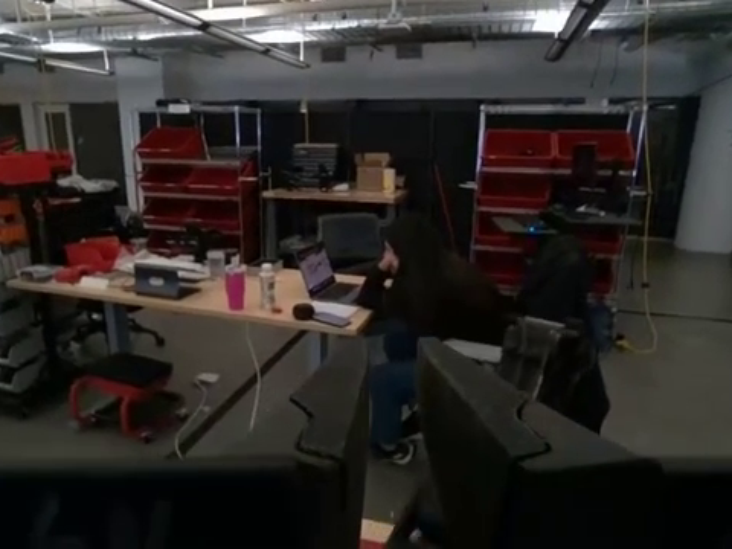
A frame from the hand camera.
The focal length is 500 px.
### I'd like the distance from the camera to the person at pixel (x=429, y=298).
From the lens, the person at pixel (x=429, y=298) is about 6.2 feet away.

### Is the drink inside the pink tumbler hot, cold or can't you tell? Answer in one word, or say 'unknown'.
Unknown

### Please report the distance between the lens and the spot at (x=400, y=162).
The depth of the spot at (x=400, y=162) is 15.9 feet.

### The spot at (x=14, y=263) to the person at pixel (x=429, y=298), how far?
The distance of the spot at (x=14, y=263) from the person at pixel (x=429, y=298) is about 6.9 feet.

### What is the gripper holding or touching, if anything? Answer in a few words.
Nothing, it's empty

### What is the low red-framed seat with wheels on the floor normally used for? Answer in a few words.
Sitting while working low down

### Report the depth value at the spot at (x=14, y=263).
The distance from the camera to the spot at (x=14, y=263) comes out to 8.0 feet.

